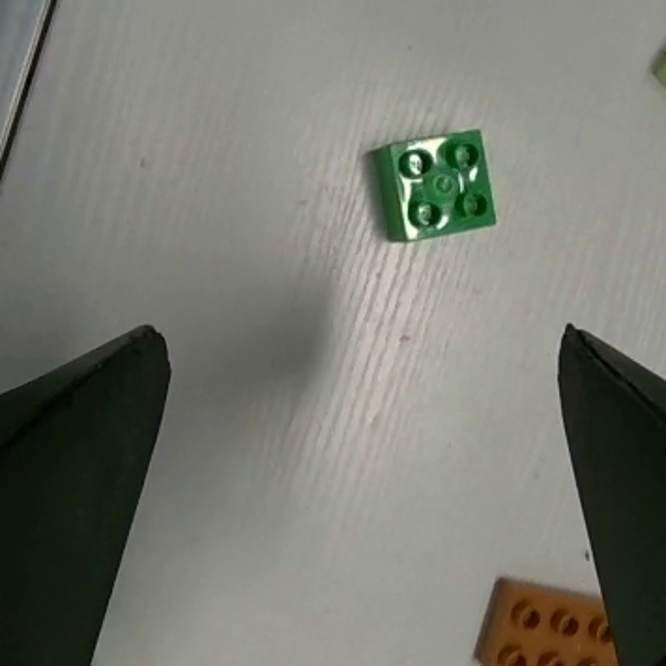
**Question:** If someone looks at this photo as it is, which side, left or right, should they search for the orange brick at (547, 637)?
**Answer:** right

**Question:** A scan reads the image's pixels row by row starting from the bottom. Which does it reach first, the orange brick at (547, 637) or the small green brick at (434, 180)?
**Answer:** the orange brick

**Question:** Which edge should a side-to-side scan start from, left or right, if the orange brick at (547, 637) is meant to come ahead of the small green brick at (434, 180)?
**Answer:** right

